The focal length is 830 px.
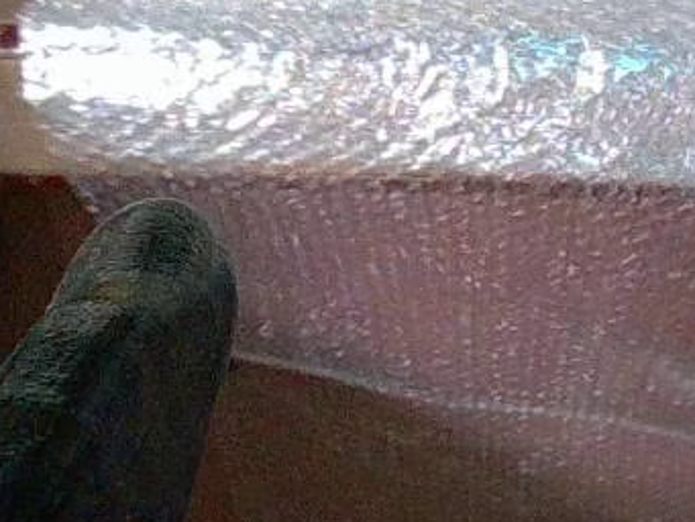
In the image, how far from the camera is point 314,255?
1.371ft

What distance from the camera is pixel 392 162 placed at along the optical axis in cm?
35.9

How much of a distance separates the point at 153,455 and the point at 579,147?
294 millimetres

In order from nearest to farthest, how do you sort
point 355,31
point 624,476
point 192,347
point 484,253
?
point 192,347 < point 355,31 < point 484,253 < point 624,476

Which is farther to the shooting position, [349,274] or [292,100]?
[349,274]

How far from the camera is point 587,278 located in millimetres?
400

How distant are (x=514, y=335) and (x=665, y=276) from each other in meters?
0.089

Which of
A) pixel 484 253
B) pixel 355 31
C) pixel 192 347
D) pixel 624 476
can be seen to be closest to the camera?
pixel 192 347

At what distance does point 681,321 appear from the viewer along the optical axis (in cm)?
41.1

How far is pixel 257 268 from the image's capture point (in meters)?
0.432

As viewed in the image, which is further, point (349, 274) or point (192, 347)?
point (349, 274)

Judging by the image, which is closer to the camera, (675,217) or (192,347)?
(192,347)

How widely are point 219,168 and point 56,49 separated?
0.278 feet

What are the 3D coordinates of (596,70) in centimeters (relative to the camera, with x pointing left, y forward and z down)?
(-10.5, 33.4, -8.1)

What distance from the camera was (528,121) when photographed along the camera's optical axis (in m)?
0.341

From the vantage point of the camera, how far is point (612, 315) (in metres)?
0.416

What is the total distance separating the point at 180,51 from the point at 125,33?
0.026 meters

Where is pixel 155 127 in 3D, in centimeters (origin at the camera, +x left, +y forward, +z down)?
(8.3, 36.9, -5.9)

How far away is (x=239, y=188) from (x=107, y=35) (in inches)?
3.43

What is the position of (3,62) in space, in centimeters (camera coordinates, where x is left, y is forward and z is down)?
(15.5, 38.9, -9.1)

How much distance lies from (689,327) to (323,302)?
0.194m

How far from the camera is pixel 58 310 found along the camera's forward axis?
0.260ft

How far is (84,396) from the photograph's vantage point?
0.223 ft
